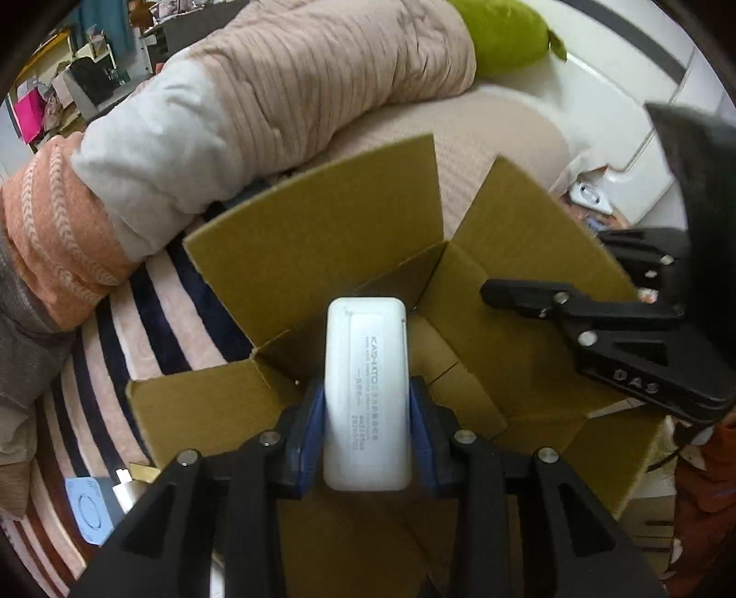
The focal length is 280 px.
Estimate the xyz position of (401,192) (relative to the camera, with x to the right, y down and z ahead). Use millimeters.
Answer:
(17, -59, 132)

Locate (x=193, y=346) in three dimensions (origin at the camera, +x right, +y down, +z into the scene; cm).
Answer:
(-17.0, 3.5, 23.8)

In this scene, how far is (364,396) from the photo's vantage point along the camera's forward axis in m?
0.106

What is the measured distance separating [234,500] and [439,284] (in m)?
0.183

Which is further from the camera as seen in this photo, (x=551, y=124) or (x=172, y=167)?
(x=551, y=124)

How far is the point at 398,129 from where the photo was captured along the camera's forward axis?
28.3cm

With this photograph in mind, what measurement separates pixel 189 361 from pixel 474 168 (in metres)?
0.337

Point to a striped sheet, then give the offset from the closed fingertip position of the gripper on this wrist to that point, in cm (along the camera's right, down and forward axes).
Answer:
(152,322), offset (-23.4, -2.3, 11.2)

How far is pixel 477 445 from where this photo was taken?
70 millimetres

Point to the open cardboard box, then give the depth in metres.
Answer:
(321, 229), 0.120 metres

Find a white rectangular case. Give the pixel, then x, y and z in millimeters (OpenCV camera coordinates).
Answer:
[366, 391], at (0, 31, 107)

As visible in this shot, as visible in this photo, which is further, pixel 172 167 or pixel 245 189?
pixel 245 189

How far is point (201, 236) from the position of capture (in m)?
0.092

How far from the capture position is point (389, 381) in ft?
0.355

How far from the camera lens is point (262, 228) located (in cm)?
10.5

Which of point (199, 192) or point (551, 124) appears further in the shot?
point (551, 124)

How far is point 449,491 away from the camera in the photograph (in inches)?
2.48

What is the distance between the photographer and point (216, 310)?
0.257 m

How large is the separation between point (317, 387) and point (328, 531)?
0.215 feet

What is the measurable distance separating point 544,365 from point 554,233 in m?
0.084

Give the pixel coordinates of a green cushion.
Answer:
(506,32)
